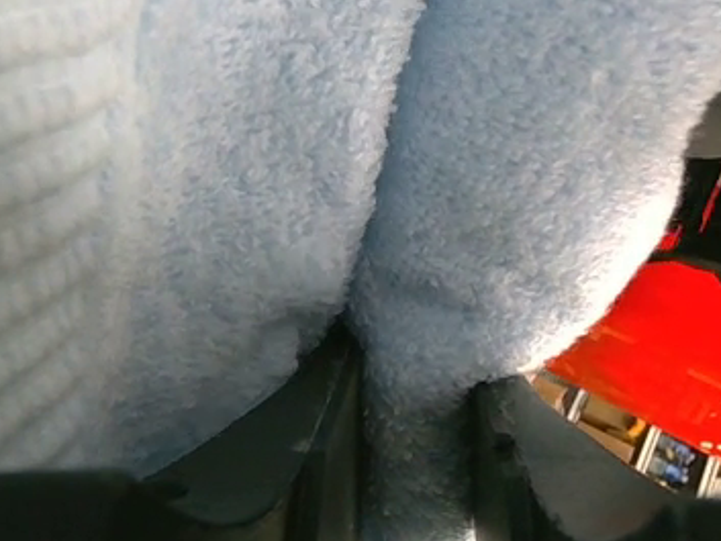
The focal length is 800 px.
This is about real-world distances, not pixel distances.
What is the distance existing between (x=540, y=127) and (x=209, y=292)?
0.184ft

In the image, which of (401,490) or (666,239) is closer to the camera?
(401,490)

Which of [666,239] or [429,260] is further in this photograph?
[666,239]

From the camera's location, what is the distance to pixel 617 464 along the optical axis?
81 mm

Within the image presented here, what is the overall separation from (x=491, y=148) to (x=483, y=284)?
0.069ft

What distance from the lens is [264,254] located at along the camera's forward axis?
4.92 inches

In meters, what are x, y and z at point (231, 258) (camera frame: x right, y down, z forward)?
(-0.019, -0.002, 0.123)

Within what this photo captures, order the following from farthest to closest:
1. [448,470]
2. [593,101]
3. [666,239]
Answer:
[666,239], [448,470], [593,101]

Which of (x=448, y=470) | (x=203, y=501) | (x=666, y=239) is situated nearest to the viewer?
(x=203, y=501)

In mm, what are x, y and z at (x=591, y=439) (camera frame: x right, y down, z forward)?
(27, 20, 91)

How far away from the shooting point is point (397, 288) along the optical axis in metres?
0.13

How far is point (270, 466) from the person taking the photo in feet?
0.27

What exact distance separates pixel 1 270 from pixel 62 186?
12 millimetres

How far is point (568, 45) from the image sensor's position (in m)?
0.11

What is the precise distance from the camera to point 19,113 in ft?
0.28

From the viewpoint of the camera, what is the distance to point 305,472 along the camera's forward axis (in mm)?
81

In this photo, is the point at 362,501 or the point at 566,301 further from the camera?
the point at 362,501

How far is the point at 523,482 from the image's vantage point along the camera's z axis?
0.253 ft

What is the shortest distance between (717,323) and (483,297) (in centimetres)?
61.6

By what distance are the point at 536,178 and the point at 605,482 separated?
5.3 cm

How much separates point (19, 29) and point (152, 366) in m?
0.06

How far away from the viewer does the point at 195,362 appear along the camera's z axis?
5.11 inches

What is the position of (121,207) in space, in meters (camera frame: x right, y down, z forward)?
(-0.032, -0.009, 0.109)
